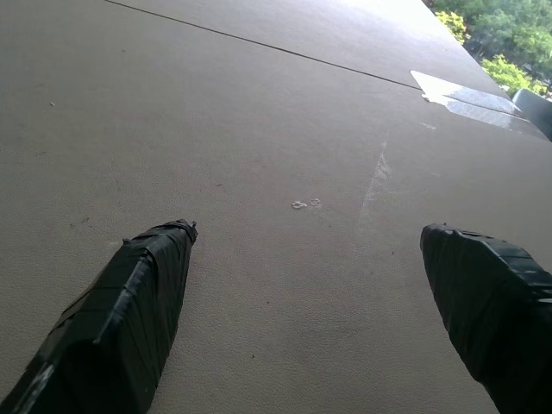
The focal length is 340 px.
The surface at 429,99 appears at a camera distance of 0.307m.
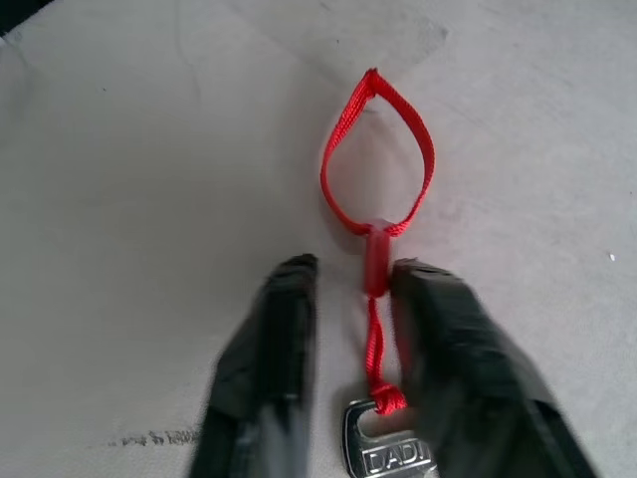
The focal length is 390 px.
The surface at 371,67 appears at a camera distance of 0.120m.
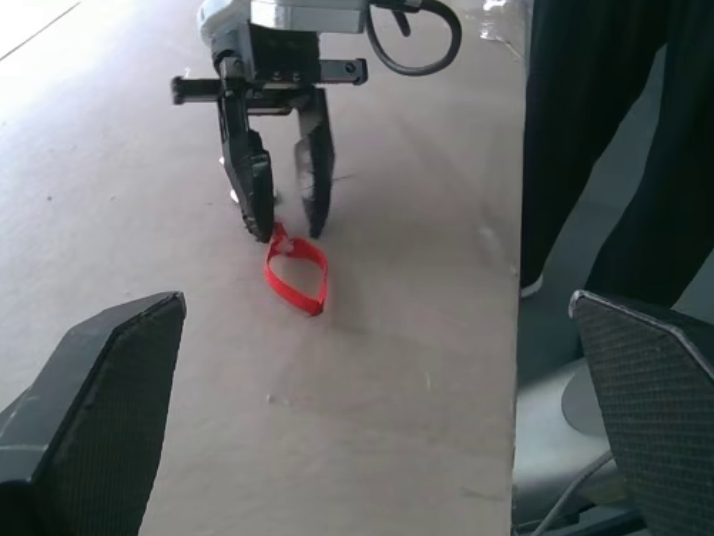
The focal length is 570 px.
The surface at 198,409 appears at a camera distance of 0.221m.
